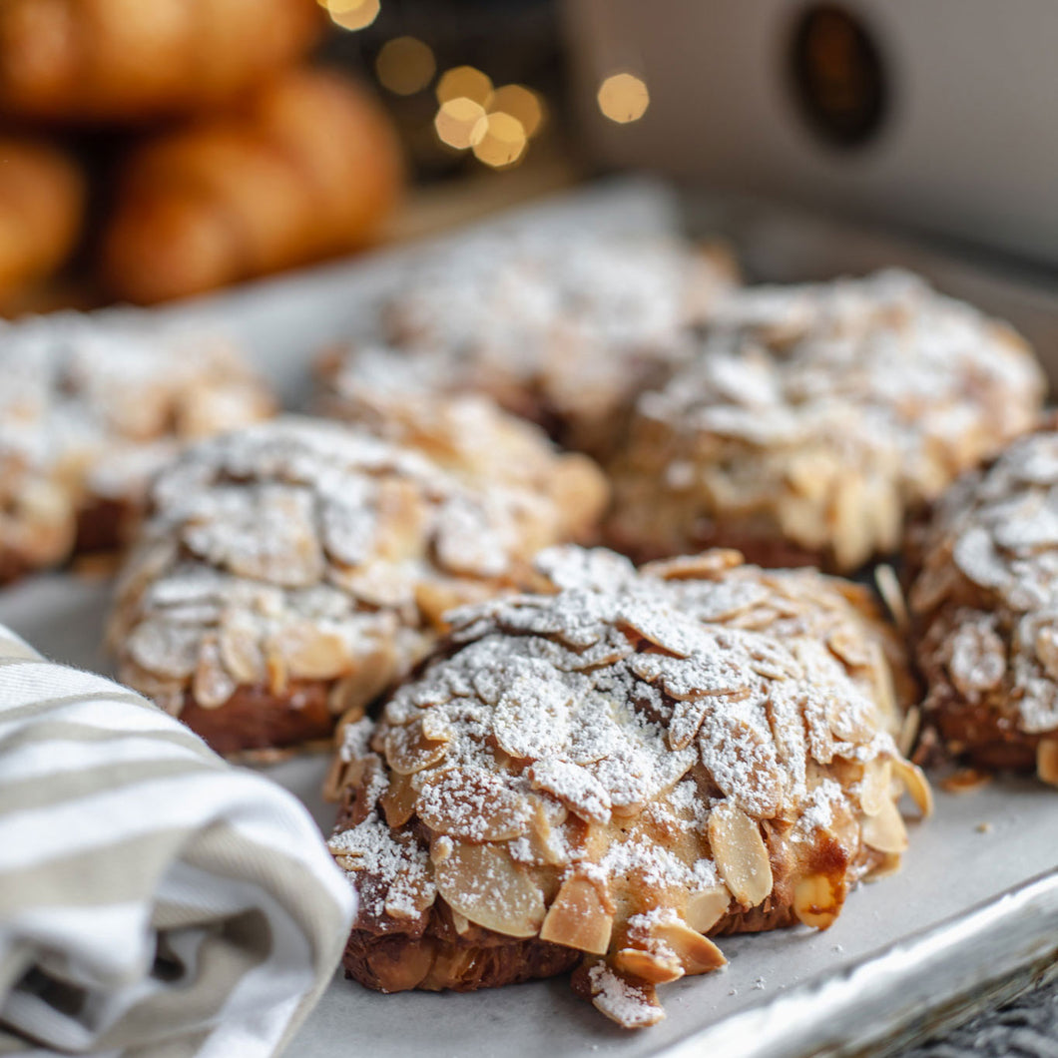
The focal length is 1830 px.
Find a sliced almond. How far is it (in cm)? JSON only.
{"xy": [473, 806], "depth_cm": 33.4}
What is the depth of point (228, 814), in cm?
29.8
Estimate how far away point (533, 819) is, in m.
0.330
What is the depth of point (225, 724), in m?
0.397
